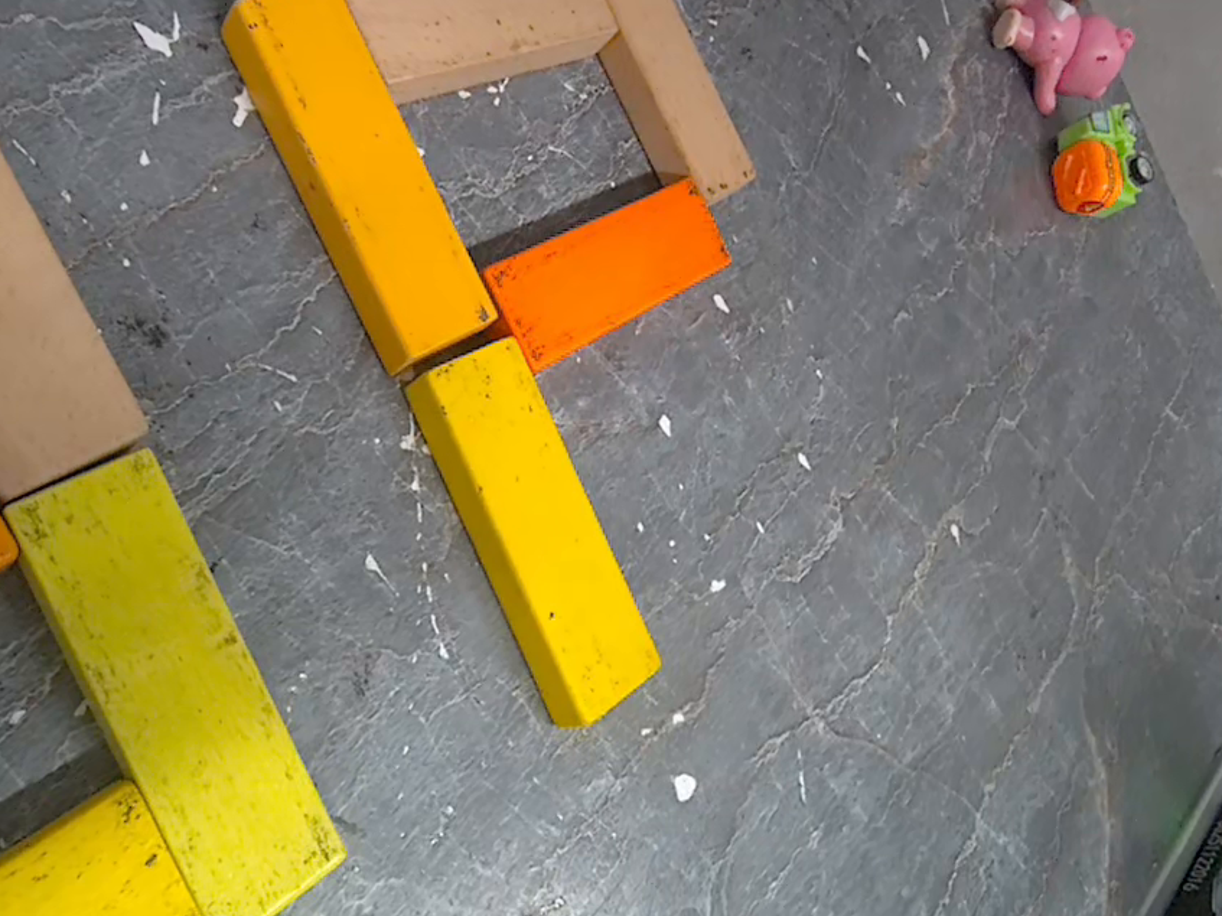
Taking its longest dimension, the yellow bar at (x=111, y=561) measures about 9 cm.
